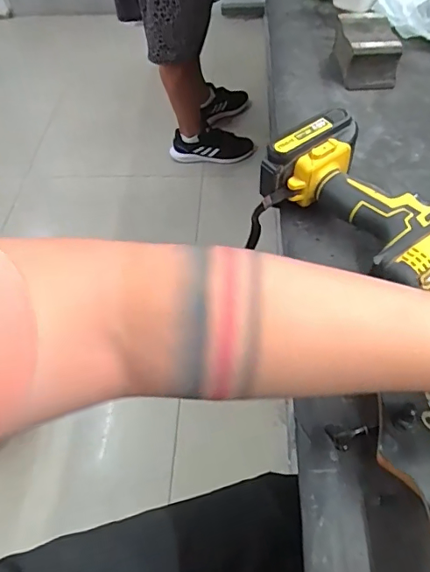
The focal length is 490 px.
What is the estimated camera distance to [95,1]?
2408 millimetres

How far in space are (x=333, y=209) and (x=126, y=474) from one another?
0.805 meters

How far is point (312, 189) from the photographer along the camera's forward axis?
1.515 feet

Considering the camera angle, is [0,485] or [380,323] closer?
[380,323]

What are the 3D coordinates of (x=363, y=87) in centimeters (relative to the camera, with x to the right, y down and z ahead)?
(19.5, -25.9, 61.9)

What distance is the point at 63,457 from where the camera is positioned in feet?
3.499

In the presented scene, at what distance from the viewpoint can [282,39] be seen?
0.708 metres

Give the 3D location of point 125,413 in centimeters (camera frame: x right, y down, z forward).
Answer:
(-18.7, 26.9, 108.6)

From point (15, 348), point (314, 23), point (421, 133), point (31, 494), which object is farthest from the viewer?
point (31, 494)

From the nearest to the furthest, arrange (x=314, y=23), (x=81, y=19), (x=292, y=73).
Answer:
(x=292, y=73)
(x=314, y=23)
(x=81, y=19)

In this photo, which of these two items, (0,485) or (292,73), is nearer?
(292,73)

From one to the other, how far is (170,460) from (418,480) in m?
0.838

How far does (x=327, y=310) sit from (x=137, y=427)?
2.912 ft

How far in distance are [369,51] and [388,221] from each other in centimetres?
28.1

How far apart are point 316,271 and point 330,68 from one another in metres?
0.477

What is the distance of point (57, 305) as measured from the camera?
253 mm

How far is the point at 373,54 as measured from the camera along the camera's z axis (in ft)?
1.914

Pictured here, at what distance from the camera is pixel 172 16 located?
120.8cm

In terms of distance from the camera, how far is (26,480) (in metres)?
1.048

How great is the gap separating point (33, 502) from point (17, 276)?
0.936 m

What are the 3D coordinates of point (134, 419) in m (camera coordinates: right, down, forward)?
(-0.168, 0.282, 1.086)

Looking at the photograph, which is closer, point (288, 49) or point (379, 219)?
point (379, 219)

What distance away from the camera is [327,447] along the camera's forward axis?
0.360m
